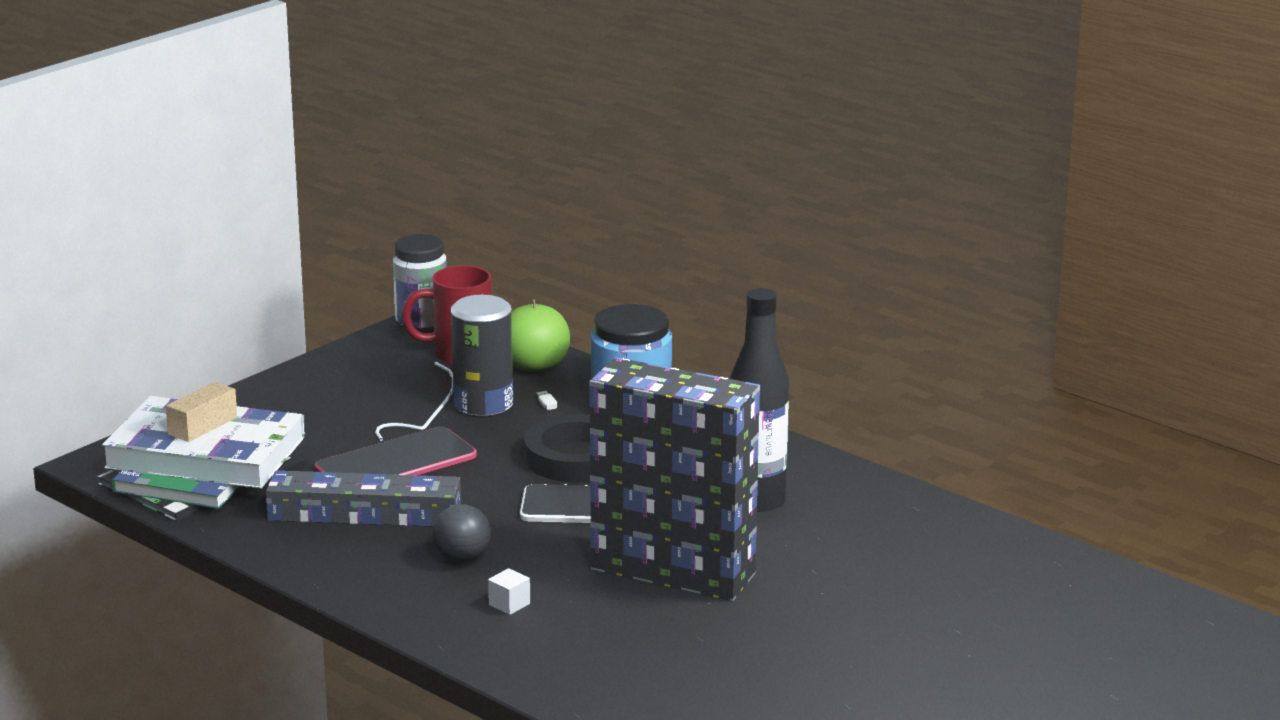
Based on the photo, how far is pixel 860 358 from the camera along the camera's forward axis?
4.723m

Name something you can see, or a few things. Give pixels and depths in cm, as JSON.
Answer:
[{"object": "box", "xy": [360, 498], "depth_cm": 261.2}, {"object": "USB stick", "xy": [546, 400], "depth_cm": 286.6}]

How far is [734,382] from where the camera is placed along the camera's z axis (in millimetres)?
2450

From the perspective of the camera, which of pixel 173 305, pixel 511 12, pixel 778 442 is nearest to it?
pixel 778 442

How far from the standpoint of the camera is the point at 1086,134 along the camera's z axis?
4385 mm

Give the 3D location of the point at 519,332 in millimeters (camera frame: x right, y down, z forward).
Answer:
(-136, -31, 2910)

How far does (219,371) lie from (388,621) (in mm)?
901

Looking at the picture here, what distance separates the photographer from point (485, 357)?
2.811 meters

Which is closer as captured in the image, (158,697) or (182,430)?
(182,430)

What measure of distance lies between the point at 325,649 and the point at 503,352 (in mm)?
1121

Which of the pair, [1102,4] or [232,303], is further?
[1102,4]

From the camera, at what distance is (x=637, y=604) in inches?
97.70

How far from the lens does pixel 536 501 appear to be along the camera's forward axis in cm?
265.2

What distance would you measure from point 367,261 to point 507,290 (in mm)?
318

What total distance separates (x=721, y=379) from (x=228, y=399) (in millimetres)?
568

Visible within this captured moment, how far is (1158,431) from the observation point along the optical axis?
4.457 meters

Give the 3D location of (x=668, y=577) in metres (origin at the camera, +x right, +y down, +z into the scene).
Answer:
(0.028, 0.211, 2.507)

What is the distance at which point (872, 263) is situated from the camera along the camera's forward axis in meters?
5.124
